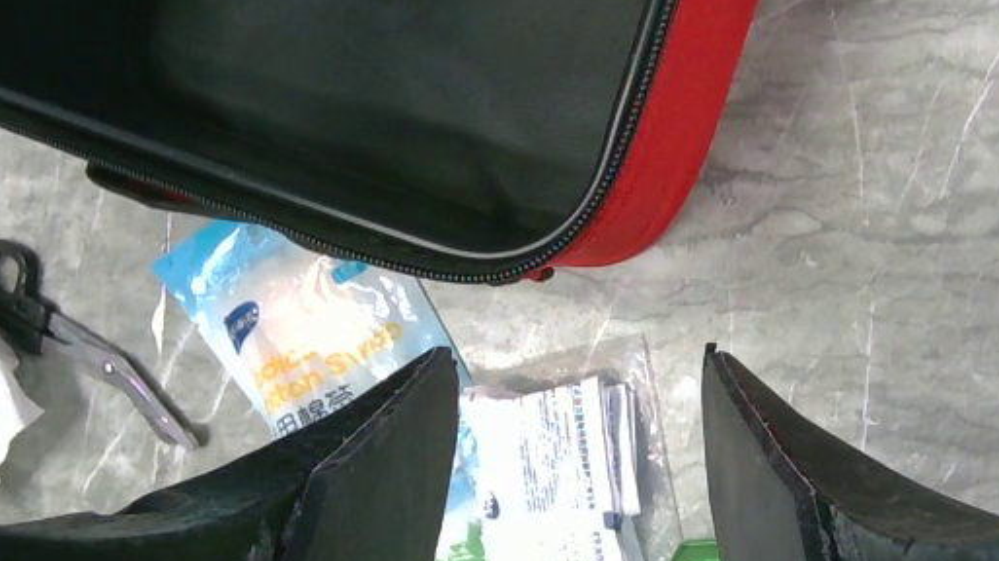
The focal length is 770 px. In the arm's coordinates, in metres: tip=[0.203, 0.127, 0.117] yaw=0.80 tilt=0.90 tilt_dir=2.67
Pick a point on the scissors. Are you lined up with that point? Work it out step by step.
Scissors: at (16, 308)
Spot straight below the gripper: (705, 317)
Offset right in the picture ≈ -0.318 m
Offset up in the picture ≈ -0.006 m
Picture right, in the arm's axes = (cos(yaw), sin(yaw)) = (cos(0.80), sin(0.80)) = (0.697, 0.717)
Picture up, in the arm's axes = (-sin(yaw), cos(yaw)) = (-0.717, 0.697)
Move = offset right · picture right + offset up · picture up = -0.318 · (0.697, 0.717) + (-0.006) · (-0.717, 0.697) = (-0.217, -0.232) m
Target = tip + move = (0.203, 0.127) + (-0.217, -0.232) = (-0.014, -0.105) m
Length of the move = √((-0.217)² + (-0.232)²) = 0.318 m
Lined up (within 0.02 m)? 0.318 ≥ 0.02, so no
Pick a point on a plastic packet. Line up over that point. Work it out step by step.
Plastic packet: at (526, 489)
Spot straight below the gripper: (705, 317)
Offset right in the picture ≈ -0.056 m
Offset up in the picture ≈ -0.057 m
Picture right, in the arm's axes = (cos(yaw), sin(yaw)) = (cos(0.80), sin(0.80)) = (0.697, 0.717)
Picture up, in the arm's axes = (-sin(yaw), cos(yaw)) = (-0.717, 0.697)
Move = offset right · picture right + offset up · picture up = -0.056 · (0.697, 0.717) + (-0.057) · (-0.717, 0.697) = (0.002, -0.080) m
Target = tip + move = (0.203, 0.127) + (0.002, -0.080) = (0.205, 0.047) m
Length of the move = √(0.002² + (-0.080)²) = 0.080 m
Lined up already (within 0.02 m)? 0.080 ≥ 0.02, so no
